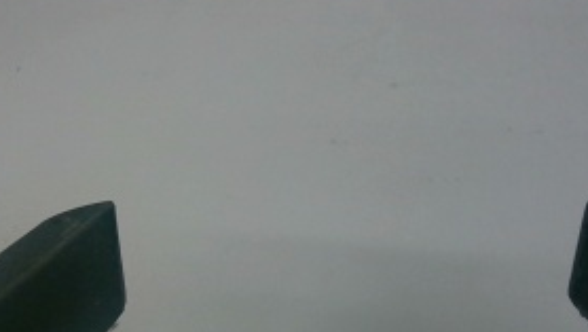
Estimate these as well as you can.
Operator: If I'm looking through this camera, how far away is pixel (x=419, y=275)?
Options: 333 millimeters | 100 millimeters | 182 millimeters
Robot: 182 millimeters
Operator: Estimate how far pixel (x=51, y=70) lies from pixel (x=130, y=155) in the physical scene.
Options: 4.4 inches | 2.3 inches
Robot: 4.4 inches
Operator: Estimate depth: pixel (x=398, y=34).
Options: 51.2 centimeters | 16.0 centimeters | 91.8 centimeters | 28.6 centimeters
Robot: 28.6 centimeters
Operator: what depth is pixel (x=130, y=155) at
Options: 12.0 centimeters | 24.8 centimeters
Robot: 24.8 centimeters
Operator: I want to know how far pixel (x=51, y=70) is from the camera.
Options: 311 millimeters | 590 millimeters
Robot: 311 millimeters
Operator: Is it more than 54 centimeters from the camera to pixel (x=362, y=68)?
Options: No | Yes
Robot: No
